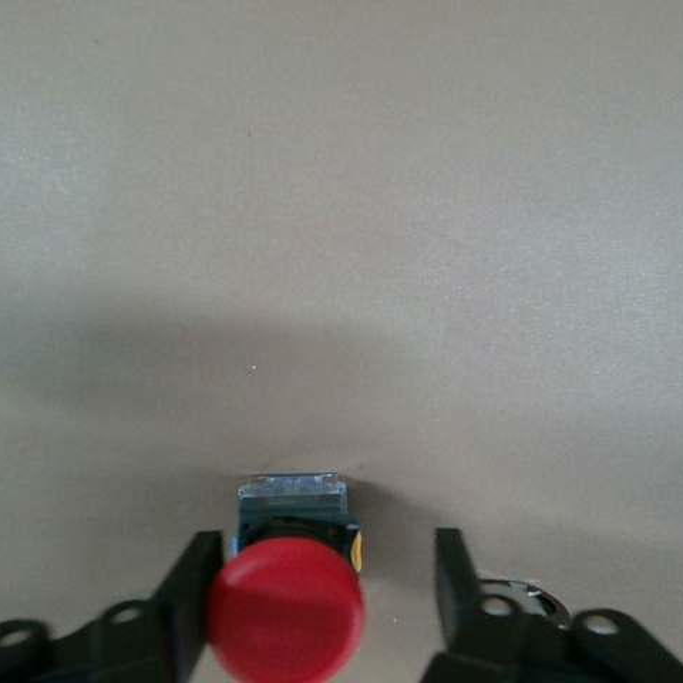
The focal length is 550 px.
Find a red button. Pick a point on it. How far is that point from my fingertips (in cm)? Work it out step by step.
Where the fingertips would meet: at (329, 556), depth ~ 16.4 cm
Red button: at (285, 601), depth ~ 13.9 cm
Ahead = object depth - fingertip depth = 13.9 - 16.4 = -2.5 cm
Right of the fingertips ~ -1.0 cm
Down from the fingertips ~ 0.2 cm
Distance = sqrt(ahead**2 + right**2 + down**2) = sqrt((-2.5)**2 + (-1.0)**2 + 0.2**2) = 2.7 cm
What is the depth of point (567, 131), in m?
0.193
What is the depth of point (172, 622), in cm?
11.8
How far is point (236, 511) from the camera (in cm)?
20.2
